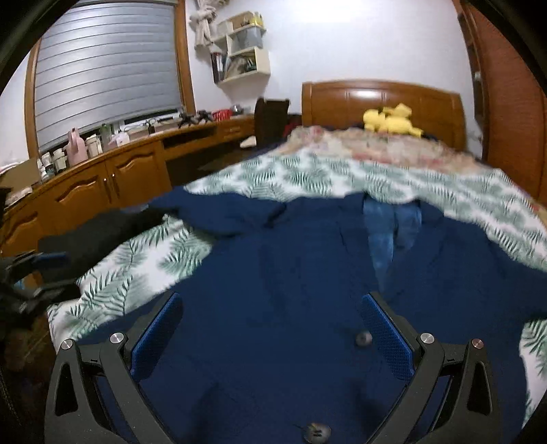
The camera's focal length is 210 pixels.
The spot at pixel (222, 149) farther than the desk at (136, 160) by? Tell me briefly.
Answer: 62 cm, approximately.
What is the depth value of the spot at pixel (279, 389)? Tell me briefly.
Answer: 13 cm.
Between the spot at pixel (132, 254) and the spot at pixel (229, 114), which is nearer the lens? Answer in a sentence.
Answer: I'd say the spot at pixel (132, 254).
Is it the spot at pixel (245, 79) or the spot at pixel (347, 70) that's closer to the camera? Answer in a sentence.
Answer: I'd say the spot at pixel (347, 70).
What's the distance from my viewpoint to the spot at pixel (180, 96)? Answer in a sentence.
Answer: It's 146 cm away.
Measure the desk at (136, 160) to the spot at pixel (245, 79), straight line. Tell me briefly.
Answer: 144 cm
